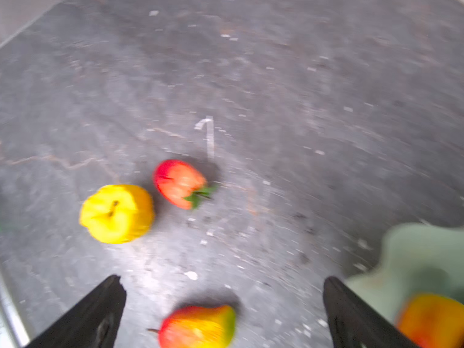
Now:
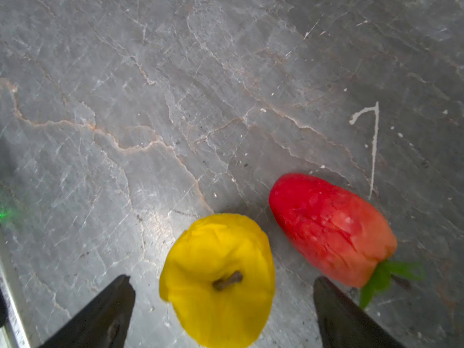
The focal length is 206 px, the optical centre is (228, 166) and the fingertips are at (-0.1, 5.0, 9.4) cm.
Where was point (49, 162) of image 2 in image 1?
[23, 184]
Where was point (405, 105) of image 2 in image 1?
[223, 115]
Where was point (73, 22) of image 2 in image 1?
[36, 97]
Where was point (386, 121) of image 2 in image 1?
[214, 125]
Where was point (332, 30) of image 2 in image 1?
[183, 82]
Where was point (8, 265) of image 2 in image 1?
out of view
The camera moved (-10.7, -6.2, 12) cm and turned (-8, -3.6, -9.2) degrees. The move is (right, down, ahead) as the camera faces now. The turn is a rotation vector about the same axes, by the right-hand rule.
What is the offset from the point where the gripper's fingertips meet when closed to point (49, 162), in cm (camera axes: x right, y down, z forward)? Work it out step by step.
In image 1: (23, 184)
Lens distortion: small, but non-square pixels can throw off triangulation
Depth ≈ 19.4 cm
Right of the camera = (x - centre x) * depth / focal length = (49 - 228) * 19.4 / 206 = -16.9 cm
Down from the camera = (y - centre y) * depth / focal length = (162 - 166) * 19.4 / 206 = -0.4 cm
Offset = (right, down, depth) - fingertips = (-16.9, -0.4, 19.4) - (-0.1, 5.0, 9.4) = (-16.8, -5.4, 10.0) cm
Between the fingers? no
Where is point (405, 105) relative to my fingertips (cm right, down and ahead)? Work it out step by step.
In image 1: (223, 115)
Lens distortion: small
With the camera's turn undone = (223, 115) rotated by (8, 3.6, 9.2) degrees = (247, 84)
Parallax in x = 247 - 405 = -158 px
Pixels from centre = 247 - 228 = 19 px
Depth = (focal length * move right - pixels from centre * move ahead) / parallax = (206 * (-10.7) - 19 * 12) / (-158) = (-2204.2 - 228) / (-158) = -2432.2 / (-158) = 15.4 cm
Right of the camera ≈ 13.3 cm
Down from the camera ≈ -4.3 cm
Offset = (right, down, depth) - fingertips = (13.3, -4.3, 15.4) - (-0.1, 5.0, 9.4) = (13.4, -9.3, 6.0) cm
Between the fingers? no
